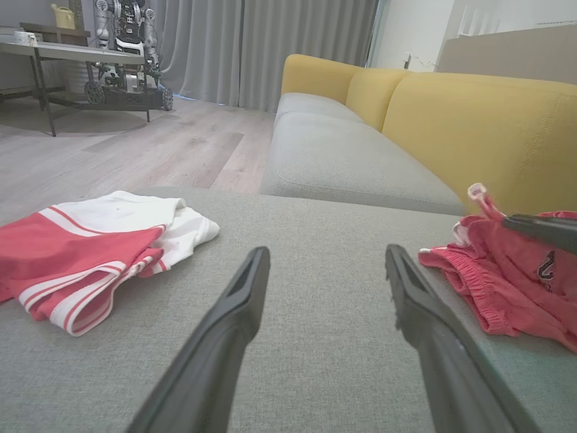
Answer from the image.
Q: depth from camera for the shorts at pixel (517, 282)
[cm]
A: Close to 28.0 cm.
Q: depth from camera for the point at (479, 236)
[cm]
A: Close to 30.0 cm.
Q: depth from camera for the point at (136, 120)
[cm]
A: Close to 219.2 cm.
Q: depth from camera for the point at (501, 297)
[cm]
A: Close to 27.1 cm.
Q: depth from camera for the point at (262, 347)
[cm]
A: Close to 25.2 cm.
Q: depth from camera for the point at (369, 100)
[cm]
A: Close to 183.6 cm.
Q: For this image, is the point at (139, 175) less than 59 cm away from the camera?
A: No
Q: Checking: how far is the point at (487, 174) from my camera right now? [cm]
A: That's 71.3 cm.
